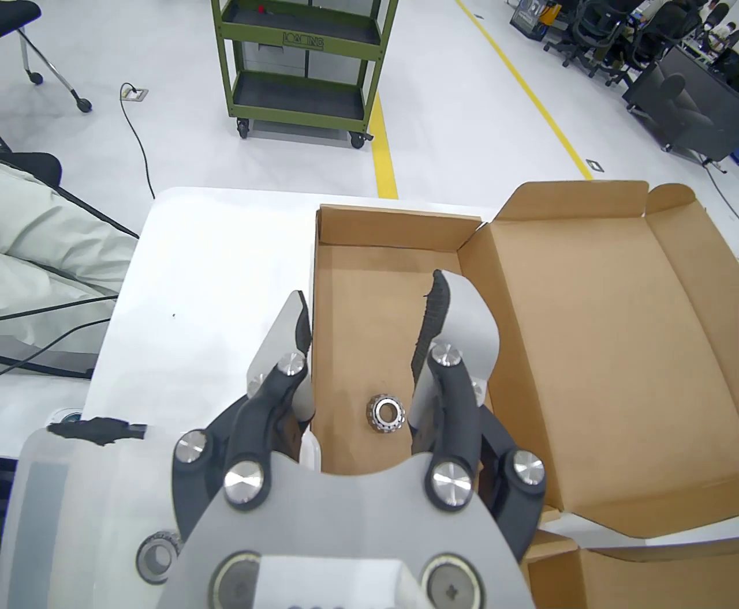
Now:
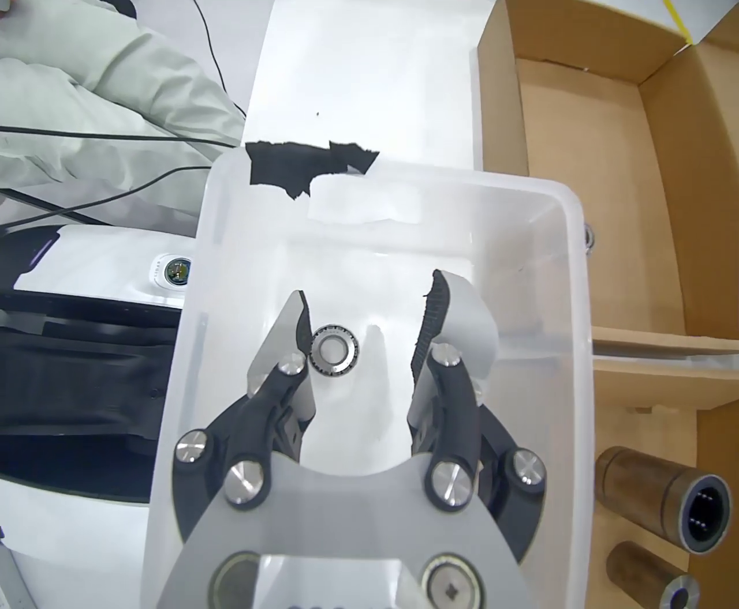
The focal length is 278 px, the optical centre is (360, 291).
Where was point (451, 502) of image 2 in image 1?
on the gripper
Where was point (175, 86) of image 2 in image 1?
[84, 247]
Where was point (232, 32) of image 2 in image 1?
[168, 163]
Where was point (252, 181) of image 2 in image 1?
[66, 435]
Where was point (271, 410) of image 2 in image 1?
on the gripper
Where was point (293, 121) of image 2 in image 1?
[150, 323]
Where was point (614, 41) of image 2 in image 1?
[420, 230]
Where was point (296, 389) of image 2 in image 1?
on the gripper
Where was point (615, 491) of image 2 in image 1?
out of view
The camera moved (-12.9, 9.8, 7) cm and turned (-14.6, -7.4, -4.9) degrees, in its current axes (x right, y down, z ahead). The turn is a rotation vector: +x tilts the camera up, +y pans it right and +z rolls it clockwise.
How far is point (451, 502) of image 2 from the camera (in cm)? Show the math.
Match in image 1: it moves with the camera, so can't triangulate
Depth by eye ≈ 5.3 cm
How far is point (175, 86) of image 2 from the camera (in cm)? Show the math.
Match in image 1: (84, 247)
Lens distortion: too large to triangulate
Depth by eye ≈ 46.0 cm
